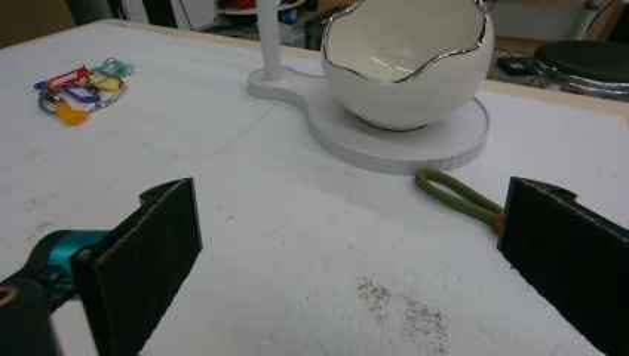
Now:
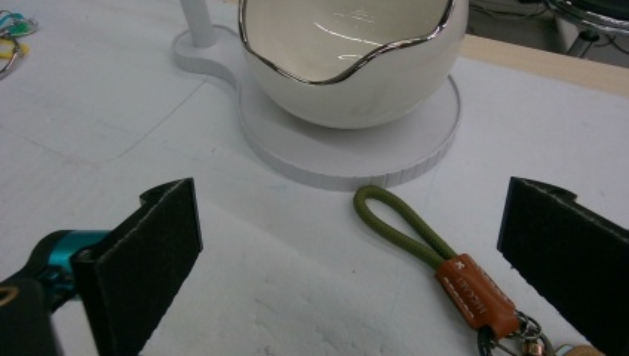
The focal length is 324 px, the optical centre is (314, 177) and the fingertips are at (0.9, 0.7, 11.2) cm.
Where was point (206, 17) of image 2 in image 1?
[278, 58]
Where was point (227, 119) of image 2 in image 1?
[298, 129]
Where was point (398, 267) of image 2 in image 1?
[459, 224]
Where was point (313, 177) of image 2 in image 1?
[381, 162]
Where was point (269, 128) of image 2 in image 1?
[338, 130]
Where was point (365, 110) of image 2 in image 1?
[419, 108]
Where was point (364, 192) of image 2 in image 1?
[422, 173]
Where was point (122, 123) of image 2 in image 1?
[213, 132]
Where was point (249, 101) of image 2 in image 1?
[318, 113]
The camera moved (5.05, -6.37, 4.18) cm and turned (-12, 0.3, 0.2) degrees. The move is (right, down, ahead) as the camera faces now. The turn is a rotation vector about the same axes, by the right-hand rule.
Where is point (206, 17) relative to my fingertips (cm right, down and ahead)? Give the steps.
In image 1: (278, 58)
Lens distortion: small
Without the rotation = (278, 58) rotated by (12, -0.3, -0.2) degrees = (272, -27)
Disparity in x = 272 - 206 = 66 px
Pixels from centre = 272 - 314 = -42 px
Depth = (focal length * move right - pixels from centre * move ahead) / disparity = (324 * 5.05 - (-42) * 4.18) / 66 = (1636.2 - (-175.56)) / 66 = 1811.76 / 66 = 27.5 cm
Right of the camera ~ -9.2 cm
Down from the camera ~ -13.8 cm
From the fingertips = (right, down, depth) - fingertips = (-9.2, -13.8, 27.5) - (0.9, 0.7, 11.2) = (-10.1, -14.5, 16.3) cm
Between the fingers? no
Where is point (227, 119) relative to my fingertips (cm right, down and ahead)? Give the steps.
In image 1: (298, 129)
Lens distortion: small
Without the rotation = (298, 129) rotated by (12, -0.3, -0.2) degrees = (295, 56)
Disparity in x = 295 - 227 = 68 px
Pixels from centre = 295 - 314 = -19 px
Depth = (focal length * move right - pixels from centre * move ahead) / disparity = (324 * 5.05 - (-19) * 4.18) / 68 = (1636.2 - (-79.42)) / 68 = 1715.62 / 68 = 25.2 cm
Right of the camera = (x - centre x) * depth / focal length = (227 - 314) * 25.2 / 324 = -6.8 cm
Down from the camera = (y - centre y) * depth / focal length = (119 - 177) * 25.2 / 324 = -4.5 cm
From the fingertips = (right, down, depth) - fingertips = (-6.8, -4.5, 25.2) - (0.9, 0.7, 11.2) = (-7.7, -5.2, 14.0) cm
Between the fingers? no
